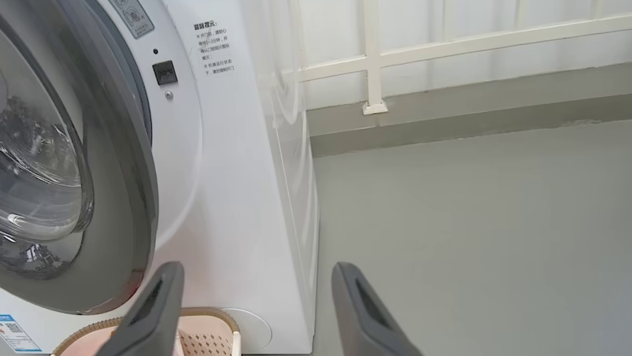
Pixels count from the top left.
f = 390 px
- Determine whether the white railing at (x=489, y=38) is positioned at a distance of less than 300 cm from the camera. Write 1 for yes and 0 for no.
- 1
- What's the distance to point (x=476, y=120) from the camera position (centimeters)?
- 125 cm
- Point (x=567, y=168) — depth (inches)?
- 41 in
